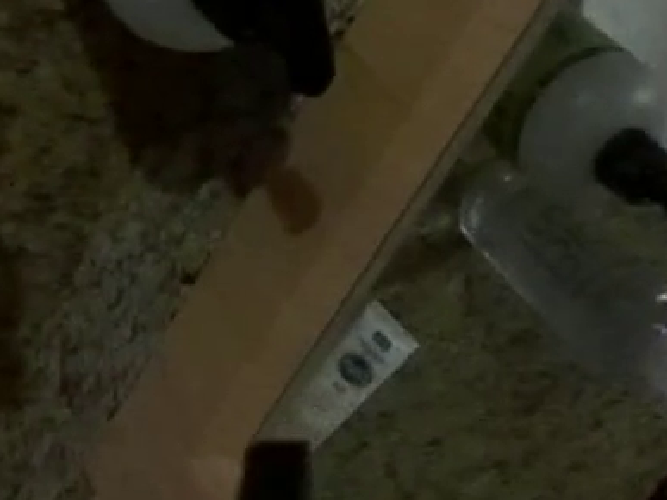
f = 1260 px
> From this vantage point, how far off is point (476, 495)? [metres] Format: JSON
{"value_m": 0.877}
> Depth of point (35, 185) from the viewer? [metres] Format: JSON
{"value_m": 0.559}
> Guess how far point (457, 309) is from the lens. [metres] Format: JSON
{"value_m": 0.742}
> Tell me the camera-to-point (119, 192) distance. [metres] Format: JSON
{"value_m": 0.580}
